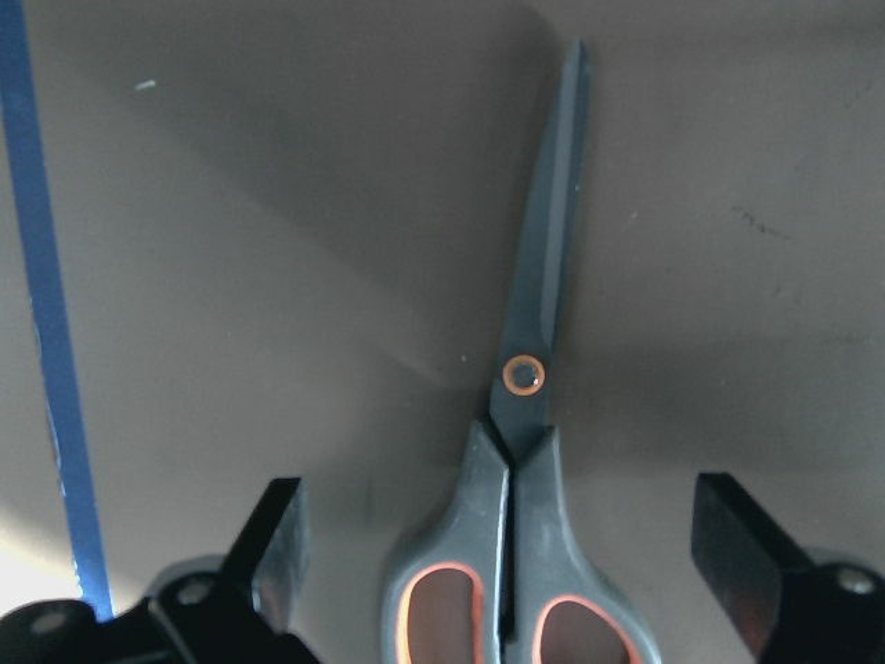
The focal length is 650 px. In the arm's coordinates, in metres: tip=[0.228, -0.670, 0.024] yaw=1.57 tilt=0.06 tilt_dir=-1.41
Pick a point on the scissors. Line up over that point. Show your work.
Scissors: at (505, 526)
Going straight down, the gripper lands at: (500, 473)
Error right in the image ≈ 0.001 m
Error up in the image ≈ -0.015 m
Image right, in the arm's axes = (cos(yaw), sin(yaw)) = (cos(1.57), sin(1.57)) = (0.001, 1.000)
Image up, in the arm's axes = (-sin(yaw), cos(yaw)) = (-1.000, 0.001)
Move = error right × image right + error up × image up = 0.001 × (0.001, 1.000) + (-0.015) × (-1.000, 0.001) = (0.015, 0.001) m
Target = tip + move = (0.228, -0.670) + (0.015, 0.001) = (0.243, -0.669) m
Length of the move = √(0.015² + 0.001²) = 0.015 m
Already lined up (within 0.02 m)? 0.015 < 0.02, so yes
